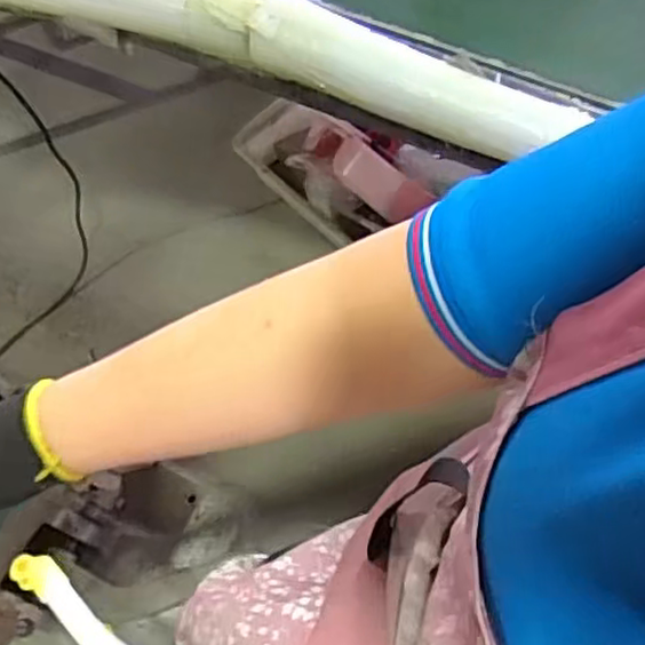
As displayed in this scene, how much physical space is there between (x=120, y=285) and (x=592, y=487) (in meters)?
1.600

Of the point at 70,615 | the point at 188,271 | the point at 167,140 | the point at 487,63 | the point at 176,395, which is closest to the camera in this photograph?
the point at 176,395

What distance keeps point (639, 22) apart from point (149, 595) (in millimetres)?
1111

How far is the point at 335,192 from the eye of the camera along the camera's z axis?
1.685 metres

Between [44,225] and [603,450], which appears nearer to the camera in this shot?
[603,450]

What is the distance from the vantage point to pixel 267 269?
1641 millimetres

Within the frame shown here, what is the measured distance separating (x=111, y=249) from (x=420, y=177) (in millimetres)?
725

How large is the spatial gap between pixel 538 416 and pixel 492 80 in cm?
57.2

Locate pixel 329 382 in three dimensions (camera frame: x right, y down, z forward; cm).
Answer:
(0.4, 2.8, 35.8)

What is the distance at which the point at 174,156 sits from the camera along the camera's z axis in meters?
2.003

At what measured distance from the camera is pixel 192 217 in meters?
1.763

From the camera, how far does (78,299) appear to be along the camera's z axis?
1718 mm

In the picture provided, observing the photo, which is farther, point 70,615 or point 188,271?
point 188,271

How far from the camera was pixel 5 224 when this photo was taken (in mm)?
1790

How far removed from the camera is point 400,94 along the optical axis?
0.758 meters

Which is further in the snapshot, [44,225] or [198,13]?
[44,225]

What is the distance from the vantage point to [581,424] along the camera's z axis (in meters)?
0.232

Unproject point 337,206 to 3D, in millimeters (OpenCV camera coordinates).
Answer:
(36, -262, 1692)

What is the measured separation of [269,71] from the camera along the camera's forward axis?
2.684 ft

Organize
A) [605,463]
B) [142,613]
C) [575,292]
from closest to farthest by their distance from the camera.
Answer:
[605,463], [575,292], [142,613]

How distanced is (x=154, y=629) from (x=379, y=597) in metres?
0.749

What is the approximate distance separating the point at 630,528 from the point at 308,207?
153.8 centimetres

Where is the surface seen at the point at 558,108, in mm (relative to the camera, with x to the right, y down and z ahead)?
(233, -212, 718)
